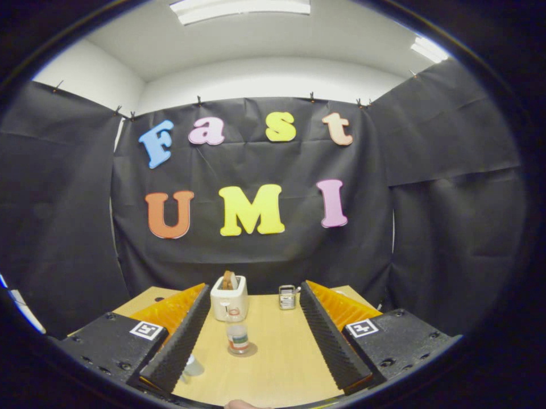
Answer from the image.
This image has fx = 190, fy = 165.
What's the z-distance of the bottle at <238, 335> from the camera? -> 369 mm
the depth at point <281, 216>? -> 993 mm
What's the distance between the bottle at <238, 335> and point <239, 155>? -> 976 mm
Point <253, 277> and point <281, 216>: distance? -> 410 mm
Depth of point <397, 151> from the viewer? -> 954 mm
